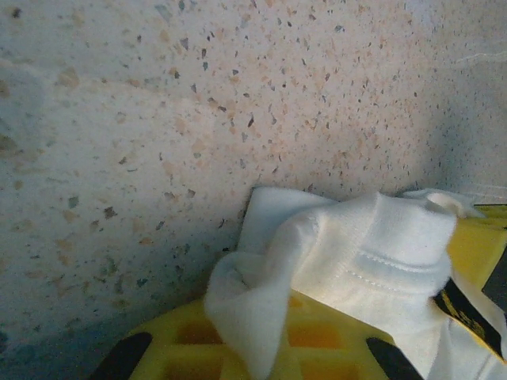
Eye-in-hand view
Would the gripper still be short of the white cloth at pixel (367, 255) after advancing 1 centimeter in the direction it points?
Yes.
How far must the arm move sideways so the gripper is aligned with the white cloth at pixel (367, 255)? Use centimetres. Number only. Positive means right.
4.1
